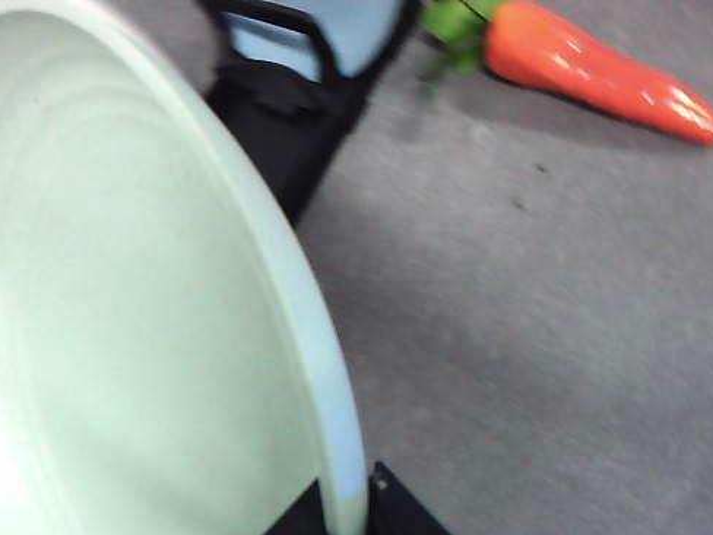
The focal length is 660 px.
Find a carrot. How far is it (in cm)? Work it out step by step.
Pixel: (535, 47)
Edge pixels: (487, 30), (706, 103)
Size in pixels = √((706 - 487)² + (103 - 30)²) = 231 px
True size ≈ 12.4 cm
Depth = focal length · true size / size in pixels = 660 · 12.4 / 231 = 35.4 cm
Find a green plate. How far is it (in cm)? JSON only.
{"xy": [142, 391], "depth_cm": 17.8}
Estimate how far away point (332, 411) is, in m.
0.101
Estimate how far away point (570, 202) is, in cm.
37.0
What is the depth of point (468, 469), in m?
0.355
